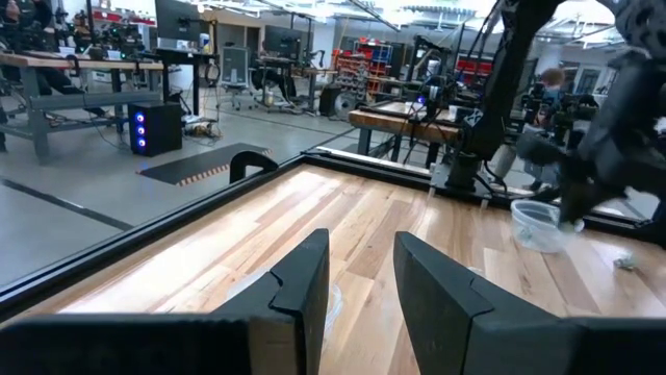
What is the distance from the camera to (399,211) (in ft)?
2.055

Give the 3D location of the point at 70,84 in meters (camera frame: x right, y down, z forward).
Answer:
(-2.381, -0.947, 2.991)

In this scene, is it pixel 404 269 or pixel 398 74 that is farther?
pixel 398 74

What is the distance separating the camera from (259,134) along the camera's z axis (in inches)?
146.31

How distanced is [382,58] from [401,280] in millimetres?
4577

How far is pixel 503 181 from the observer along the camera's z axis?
2.429 feet

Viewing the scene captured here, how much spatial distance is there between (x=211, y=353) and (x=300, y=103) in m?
5.148

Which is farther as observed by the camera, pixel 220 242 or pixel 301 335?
pixel 220 242

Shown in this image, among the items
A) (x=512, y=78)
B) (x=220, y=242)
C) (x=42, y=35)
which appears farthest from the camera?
(x=42, y=35)

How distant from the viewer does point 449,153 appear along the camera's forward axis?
2.417 feet

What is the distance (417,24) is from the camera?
4.321 m

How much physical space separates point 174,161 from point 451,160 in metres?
2.833

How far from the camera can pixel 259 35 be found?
15.850 ft

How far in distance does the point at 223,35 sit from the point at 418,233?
4.869 meters

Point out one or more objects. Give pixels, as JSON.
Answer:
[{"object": "clear cup", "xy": [536, 223]}]

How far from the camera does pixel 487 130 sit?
2.141 feet

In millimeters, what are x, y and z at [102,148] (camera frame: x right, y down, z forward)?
(-2214, -399, 3173)

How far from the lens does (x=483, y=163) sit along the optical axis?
73.0 cm
